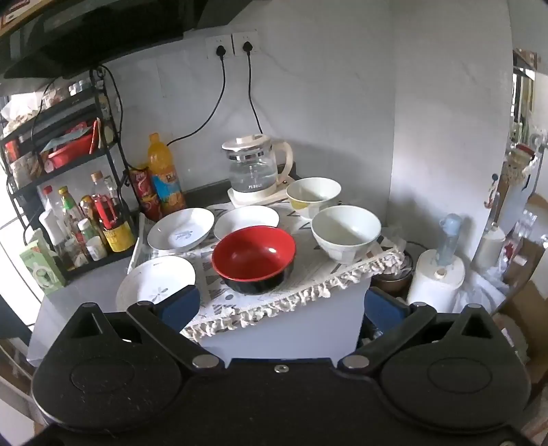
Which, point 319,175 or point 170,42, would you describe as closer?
point 170,42

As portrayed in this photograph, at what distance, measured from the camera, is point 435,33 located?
2.070ft

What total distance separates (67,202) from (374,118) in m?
1.210

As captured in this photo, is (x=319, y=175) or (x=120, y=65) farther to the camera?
(x=319, y=175)

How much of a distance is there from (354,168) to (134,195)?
3.000 ft

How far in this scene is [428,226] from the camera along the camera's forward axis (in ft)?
3.537

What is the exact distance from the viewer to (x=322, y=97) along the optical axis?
2.863 feet

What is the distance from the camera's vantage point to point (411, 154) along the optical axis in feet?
3.432

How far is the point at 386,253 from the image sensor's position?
559 mm

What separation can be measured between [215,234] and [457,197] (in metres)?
0.940

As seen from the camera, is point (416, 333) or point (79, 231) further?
point (79, 231)

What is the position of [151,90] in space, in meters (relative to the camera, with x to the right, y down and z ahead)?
(-0.403, -0.422, 0.625)

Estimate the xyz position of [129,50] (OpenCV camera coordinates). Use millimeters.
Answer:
(-435, -503, 496)

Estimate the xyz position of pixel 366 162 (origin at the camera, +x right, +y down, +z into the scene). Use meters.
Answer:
(0.389, -0.304, 1.114)

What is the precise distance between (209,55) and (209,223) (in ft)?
1.740

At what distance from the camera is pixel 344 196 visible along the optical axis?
116.0 centimetres

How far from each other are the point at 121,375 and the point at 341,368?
5.4 centimetres

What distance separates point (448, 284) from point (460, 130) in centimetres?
57.8

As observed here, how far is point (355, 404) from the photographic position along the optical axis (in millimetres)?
42

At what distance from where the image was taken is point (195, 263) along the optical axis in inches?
23.19

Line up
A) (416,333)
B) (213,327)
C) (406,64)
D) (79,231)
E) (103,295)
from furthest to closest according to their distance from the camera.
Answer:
(406,64) → (79,231) → (103,295) → (213,327) → (416,333)

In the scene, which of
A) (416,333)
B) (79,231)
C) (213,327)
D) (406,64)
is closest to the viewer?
(416,333)

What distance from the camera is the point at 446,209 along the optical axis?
0.949m
